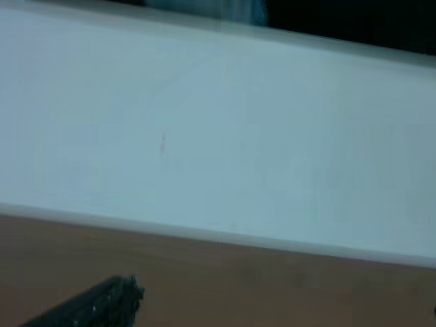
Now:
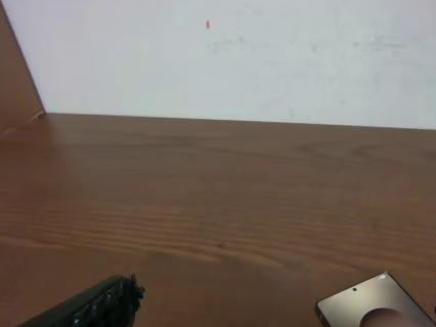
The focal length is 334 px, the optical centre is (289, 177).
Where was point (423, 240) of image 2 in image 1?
out of view
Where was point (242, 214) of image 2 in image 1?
out of view
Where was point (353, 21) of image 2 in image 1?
[296, 157]
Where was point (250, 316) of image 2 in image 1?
out of view
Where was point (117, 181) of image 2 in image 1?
[36, 297]
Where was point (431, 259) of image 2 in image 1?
out of view
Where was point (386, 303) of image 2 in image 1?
out of view
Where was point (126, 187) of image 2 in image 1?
[46, 304]
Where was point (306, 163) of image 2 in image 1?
[243, 286]
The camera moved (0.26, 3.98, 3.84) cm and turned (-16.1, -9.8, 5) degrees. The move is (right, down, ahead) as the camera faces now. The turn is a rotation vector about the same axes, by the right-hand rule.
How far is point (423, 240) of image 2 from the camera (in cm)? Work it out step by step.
In image 1: out of view, so can't triangulate
Depth ≈ 35.4 cm
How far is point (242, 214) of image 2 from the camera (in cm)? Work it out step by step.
In image 1: out of view, so can't triangulate
Depth ≈ 38.7 cm
